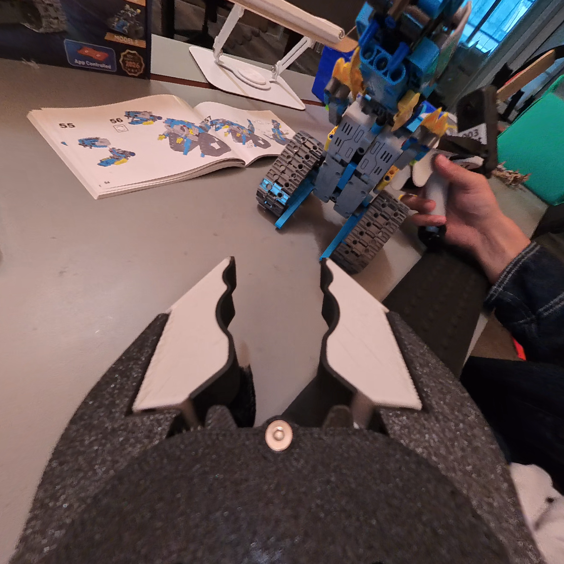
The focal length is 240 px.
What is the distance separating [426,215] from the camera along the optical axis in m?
0.36

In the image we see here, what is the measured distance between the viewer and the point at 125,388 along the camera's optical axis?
0.06 meters

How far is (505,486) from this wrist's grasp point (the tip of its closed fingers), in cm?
12.7

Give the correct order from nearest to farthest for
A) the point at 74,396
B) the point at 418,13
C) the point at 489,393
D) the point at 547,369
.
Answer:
the point at 418,13
the point at 74,396
the point at 547,369
the point at 489,393

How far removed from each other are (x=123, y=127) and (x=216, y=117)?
0.13m

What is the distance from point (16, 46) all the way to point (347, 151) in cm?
38.7

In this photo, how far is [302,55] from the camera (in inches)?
135.47

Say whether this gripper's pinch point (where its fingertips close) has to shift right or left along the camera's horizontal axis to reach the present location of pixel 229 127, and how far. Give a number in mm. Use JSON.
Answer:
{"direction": "left", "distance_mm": 77}

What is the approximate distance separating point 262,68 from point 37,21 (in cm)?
46.3

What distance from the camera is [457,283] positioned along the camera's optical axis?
33.6 centimetres

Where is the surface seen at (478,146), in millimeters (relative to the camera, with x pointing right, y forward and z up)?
(252, 304, 175)

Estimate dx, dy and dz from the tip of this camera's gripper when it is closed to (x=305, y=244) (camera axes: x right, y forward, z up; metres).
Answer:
(0.029, 0.141, 0.032)

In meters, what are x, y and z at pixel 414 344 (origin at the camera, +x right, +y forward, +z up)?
(0.044, 0.079, -0.021)

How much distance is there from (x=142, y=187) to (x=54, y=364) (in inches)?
6.93

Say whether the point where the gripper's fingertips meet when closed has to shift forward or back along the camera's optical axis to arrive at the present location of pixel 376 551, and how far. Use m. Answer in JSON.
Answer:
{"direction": "back", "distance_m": 0.115}

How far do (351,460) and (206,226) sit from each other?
24.1cm

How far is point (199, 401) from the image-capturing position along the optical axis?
0.210 feet

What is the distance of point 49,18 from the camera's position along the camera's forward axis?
260 millimetres

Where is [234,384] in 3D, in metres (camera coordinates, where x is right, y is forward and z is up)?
(-0.015, 0.076, -0.033)

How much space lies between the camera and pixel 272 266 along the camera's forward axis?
254 millimetres

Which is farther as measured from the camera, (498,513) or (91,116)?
(91,116)

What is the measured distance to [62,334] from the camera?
0.15m

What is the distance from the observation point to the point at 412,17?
0.09 meters

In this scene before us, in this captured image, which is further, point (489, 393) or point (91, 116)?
point (489, 393)

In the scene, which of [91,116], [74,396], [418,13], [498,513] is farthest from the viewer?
[91,116]

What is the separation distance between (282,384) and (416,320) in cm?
17.0

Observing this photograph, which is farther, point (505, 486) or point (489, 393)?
point (489, 393)
